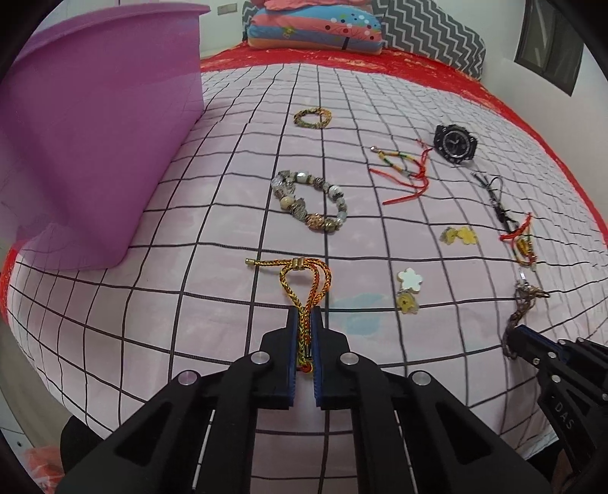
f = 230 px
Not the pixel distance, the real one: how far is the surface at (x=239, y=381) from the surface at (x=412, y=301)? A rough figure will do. 12 centimeters
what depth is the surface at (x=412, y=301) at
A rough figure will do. 15 centimeters
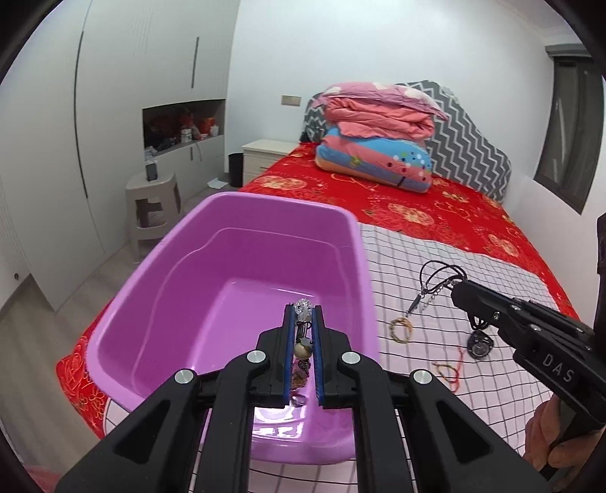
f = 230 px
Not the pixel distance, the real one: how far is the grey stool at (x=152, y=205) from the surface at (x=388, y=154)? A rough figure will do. 140 centimeters
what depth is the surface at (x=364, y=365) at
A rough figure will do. 7 centimeters
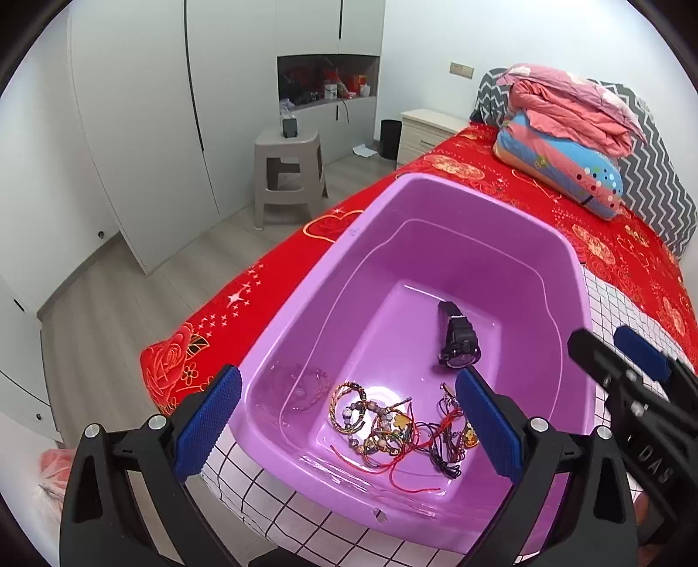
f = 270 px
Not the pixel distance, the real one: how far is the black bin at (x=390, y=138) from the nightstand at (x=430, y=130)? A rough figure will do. 46 centimeters
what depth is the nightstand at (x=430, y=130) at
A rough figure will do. 142 centimeters
